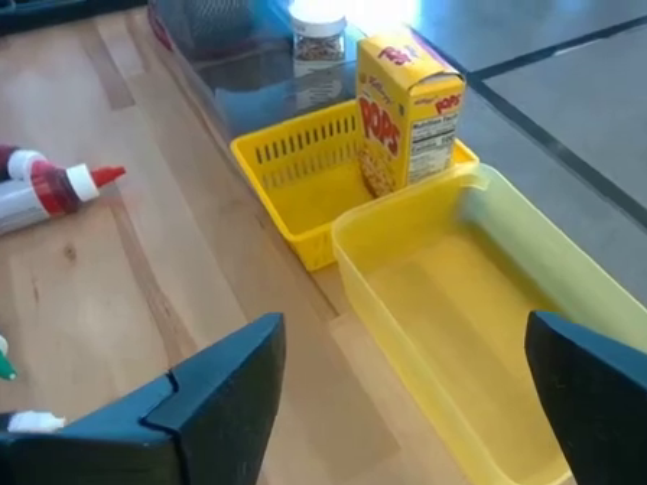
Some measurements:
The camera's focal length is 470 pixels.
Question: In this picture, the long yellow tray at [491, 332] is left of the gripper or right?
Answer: Right.

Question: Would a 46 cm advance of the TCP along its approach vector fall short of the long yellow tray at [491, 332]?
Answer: Nope.

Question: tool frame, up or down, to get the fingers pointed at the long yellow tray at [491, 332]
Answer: Down.

